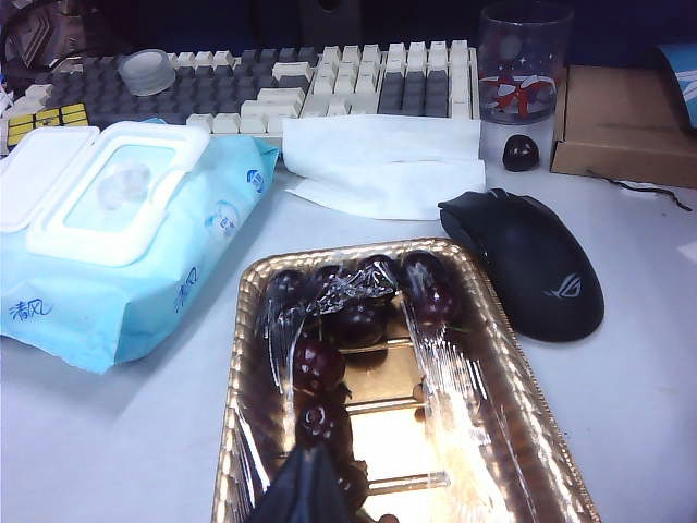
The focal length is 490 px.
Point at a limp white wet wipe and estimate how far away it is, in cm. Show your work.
Location: (382, 162)
Endpoints: (288, 167), (485, 167)
Size in pixels = 485 - 288 = 197 px
Real size ~ 15.4 cm
Distance = focal length * real size / size in pixels = 490 * 15.4 / 197 = 38.3 cm
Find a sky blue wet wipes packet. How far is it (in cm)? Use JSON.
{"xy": [163, 277], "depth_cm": 27.1}
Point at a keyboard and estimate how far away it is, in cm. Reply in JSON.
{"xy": [328, 76], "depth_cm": 45.2}
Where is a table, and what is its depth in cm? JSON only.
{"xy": [131, 437], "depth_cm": 24.0}
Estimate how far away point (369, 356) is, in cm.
26.6
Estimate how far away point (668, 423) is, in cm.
23.1
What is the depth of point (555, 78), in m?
0.454
